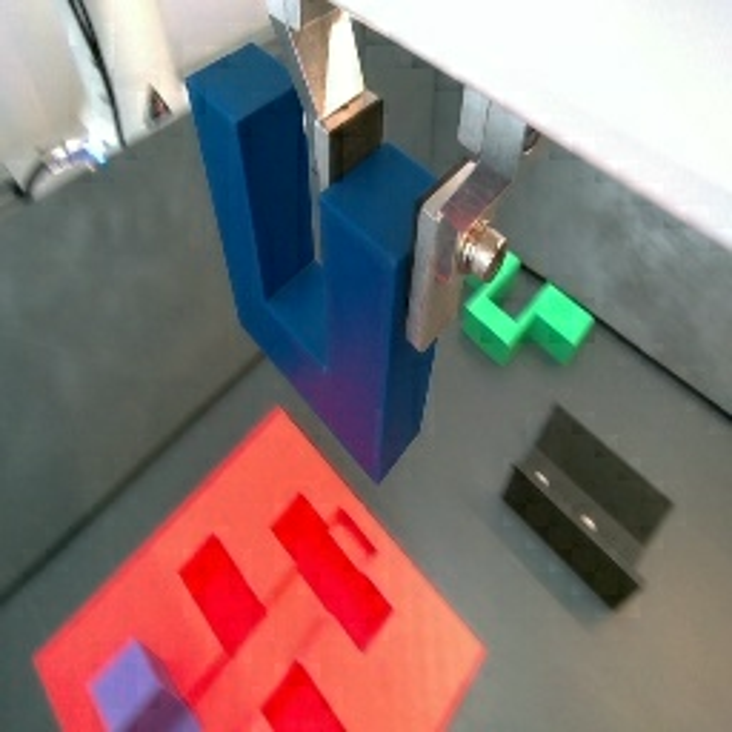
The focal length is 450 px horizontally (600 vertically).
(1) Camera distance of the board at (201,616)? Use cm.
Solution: 33.3 centimeters.
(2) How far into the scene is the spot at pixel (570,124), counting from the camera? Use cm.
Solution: 7.0 centimeters.
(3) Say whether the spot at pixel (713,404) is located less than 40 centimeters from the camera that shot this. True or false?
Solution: False.
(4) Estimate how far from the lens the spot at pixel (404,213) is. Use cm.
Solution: 13.2 centimeters.
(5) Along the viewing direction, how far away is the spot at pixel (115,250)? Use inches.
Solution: 16.9 inches.
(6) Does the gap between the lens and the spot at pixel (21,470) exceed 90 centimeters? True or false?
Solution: False.
